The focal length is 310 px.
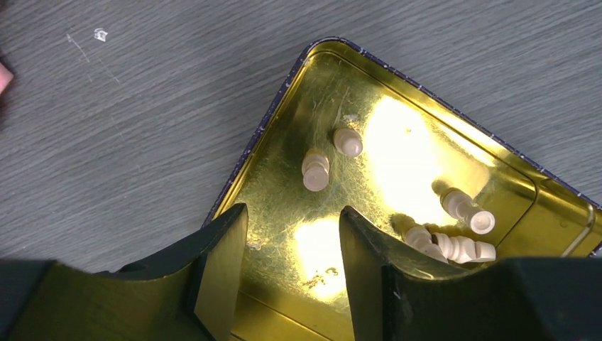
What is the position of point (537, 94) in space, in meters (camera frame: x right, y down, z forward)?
(0.143, -0.048, 0.181)

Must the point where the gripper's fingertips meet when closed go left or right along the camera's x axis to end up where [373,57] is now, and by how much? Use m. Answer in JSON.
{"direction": "right", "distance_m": 0.035}

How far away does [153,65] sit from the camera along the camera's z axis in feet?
0.607

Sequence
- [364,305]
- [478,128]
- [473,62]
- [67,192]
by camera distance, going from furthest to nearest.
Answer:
[67,192] > [473,62] > [478,128] > [364,305]

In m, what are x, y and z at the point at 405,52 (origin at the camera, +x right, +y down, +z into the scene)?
(0.063, -0.071, 0.178)

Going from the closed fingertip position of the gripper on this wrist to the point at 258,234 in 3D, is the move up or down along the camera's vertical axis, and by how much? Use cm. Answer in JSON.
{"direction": "down", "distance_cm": 2.2}

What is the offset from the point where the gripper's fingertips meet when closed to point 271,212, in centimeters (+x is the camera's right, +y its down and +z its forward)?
(-1.4, 0.7, 5.5)

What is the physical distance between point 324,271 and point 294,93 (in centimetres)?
12.1

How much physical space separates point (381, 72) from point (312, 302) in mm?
162

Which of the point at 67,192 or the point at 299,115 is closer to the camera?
the point at 299,115

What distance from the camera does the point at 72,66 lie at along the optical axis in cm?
18.7

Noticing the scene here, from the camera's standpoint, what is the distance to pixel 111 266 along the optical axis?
223mm

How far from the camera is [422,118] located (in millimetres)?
183

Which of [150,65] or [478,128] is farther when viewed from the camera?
[150,65]

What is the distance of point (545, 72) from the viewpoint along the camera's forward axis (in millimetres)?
177

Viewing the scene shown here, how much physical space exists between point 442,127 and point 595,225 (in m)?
0.086

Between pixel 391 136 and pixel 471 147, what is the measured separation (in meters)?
0.050

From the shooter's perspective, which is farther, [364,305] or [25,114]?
[25,114]

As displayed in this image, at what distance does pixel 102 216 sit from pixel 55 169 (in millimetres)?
43

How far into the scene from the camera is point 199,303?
0.076 m

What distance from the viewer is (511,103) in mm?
182

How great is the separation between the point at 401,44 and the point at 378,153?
0.065 metres

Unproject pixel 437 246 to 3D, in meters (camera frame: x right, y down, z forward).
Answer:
(0.084, 0.043, 0.182)

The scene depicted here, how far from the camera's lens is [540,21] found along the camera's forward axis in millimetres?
170

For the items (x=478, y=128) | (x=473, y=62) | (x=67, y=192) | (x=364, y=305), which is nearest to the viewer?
(x=364, y=305)

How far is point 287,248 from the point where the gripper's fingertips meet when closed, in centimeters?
6.9

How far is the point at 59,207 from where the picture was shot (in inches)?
8.36
